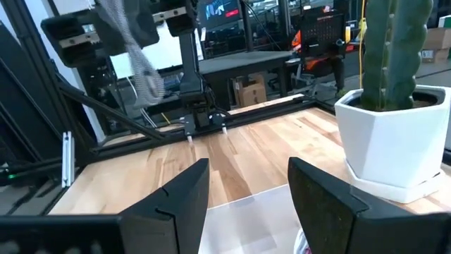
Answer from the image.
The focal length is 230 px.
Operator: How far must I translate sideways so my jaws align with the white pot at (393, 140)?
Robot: 8.0 inches right
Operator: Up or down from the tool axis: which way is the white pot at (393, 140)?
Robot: Down
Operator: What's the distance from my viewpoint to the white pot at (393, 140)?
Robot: Approx. 11.7 inches
